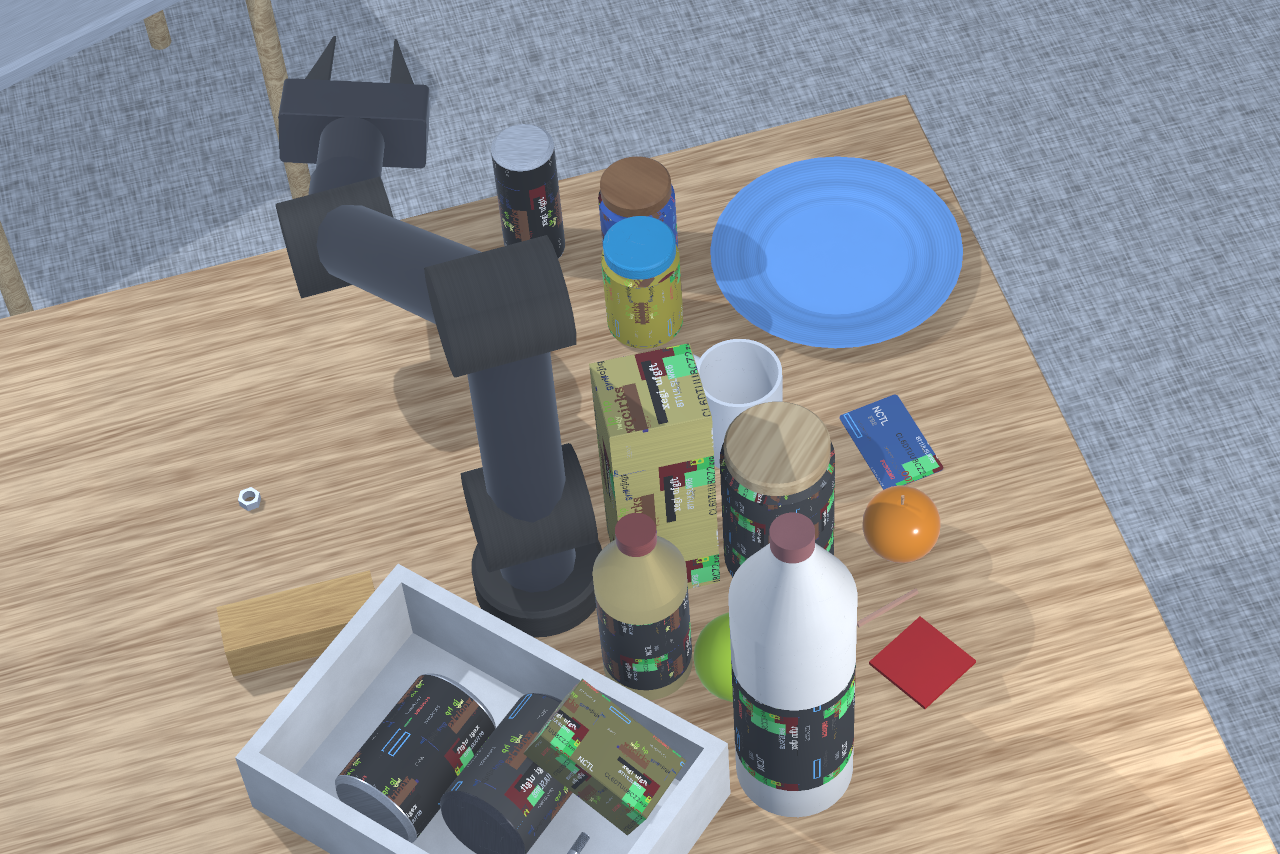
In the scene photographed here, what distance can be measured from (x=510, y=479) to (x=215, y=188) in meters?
1.509

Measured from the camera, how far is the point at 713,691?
1972 millimetres

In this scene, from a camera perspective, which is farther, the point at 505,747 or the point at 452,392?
the point at 452,392

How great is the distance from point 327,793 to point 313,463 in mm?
363

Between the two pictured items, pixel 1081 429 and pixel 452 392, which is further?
pixel 1081 429

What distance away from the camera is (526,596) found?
202.5cm

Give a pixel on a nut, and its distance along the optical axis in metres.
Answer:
(247,494), 2.136 metres

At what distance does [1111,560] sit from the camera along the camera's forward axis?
6.755 ft

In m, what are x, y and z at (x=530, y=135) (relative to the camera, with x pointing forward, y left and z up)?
(2.184, 0.092, 0.244)

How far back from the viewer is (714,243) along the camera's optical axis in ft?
7.405

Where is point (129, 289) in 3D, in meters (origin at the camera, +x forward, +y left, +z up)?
(2.282, 0.447, 0.120)

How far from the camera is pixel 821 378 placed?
2.183m

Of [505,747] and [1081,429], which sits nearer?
[505,747]

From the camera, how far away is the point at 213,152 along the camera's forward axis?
10.972 ft

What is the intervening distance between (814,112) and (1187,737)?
1523 millimetres

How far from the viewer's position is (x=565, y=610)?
79.51 inches

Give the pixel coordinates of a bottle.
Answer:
(643, 610)

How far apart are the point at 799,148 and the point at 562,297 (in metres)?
0.639

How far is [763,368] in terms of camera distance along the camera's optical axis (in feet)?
6.933
